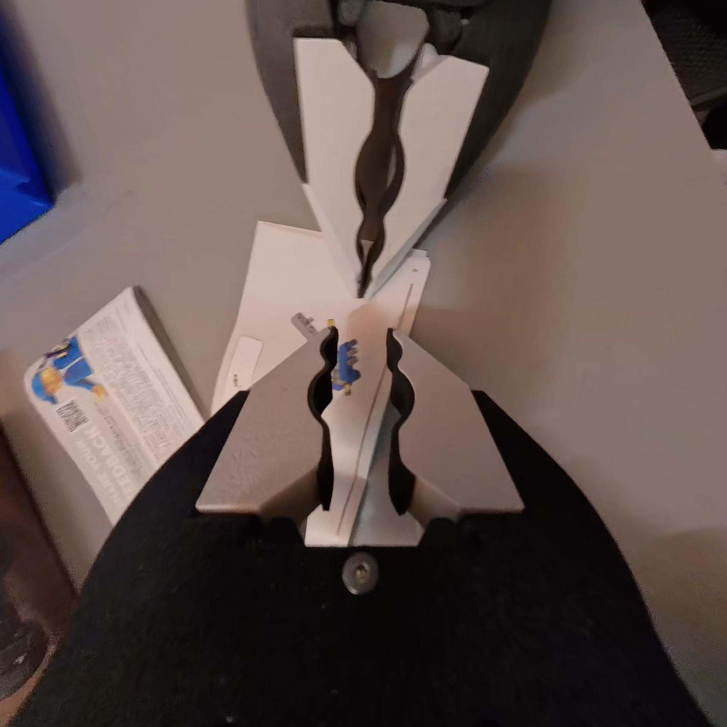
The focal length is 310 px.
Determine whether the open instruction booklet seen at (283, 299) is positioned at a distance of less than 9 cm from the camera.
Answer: no
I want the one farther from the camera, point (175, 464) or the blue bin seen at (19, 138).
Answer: blue bin seen at (19, 138)
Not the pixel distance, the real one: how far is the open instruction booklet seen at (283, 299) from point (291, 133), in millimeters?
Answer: 89
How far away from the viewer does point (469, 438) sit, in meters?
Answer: 0.080
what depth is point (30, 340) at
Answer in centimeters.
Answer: 22.5
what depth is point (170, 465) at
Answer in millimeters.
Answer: 72
